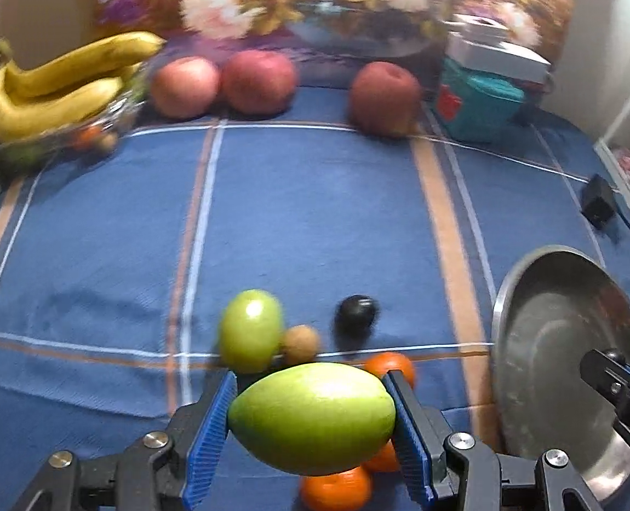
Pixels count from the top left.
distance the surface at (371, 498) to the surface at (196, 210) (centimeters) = 24
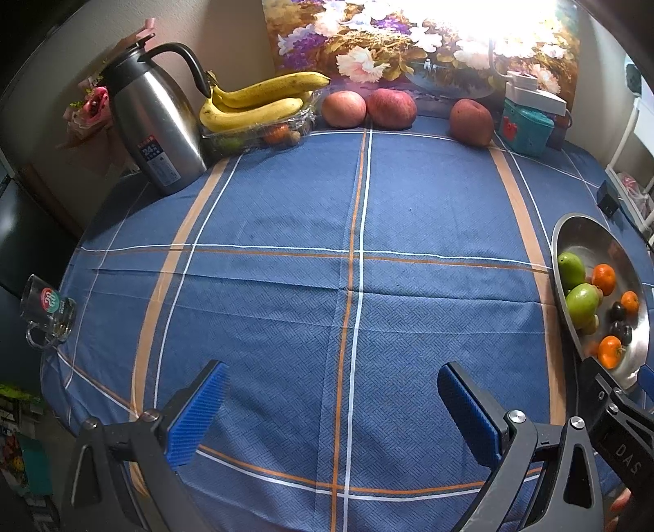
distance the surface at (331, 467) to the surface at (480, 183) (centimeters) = 35
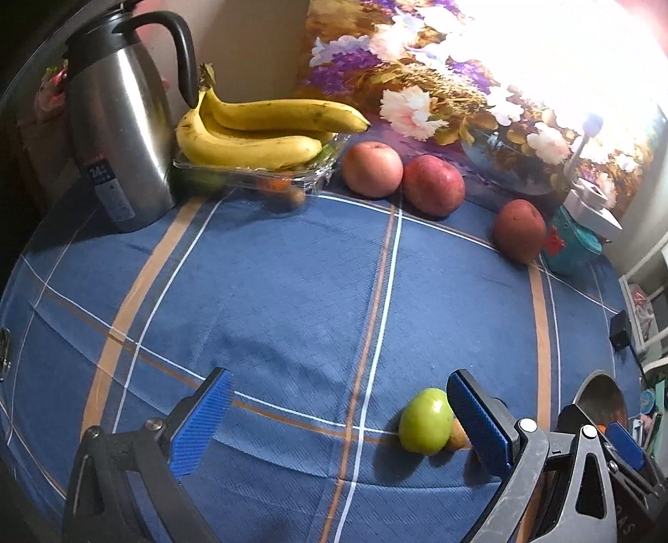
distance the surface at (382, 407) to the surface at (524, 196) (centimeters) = 36
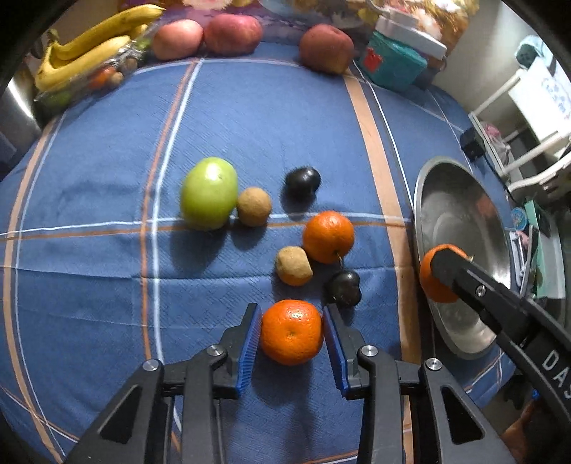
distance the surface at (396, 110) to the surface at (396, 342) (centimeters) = 30
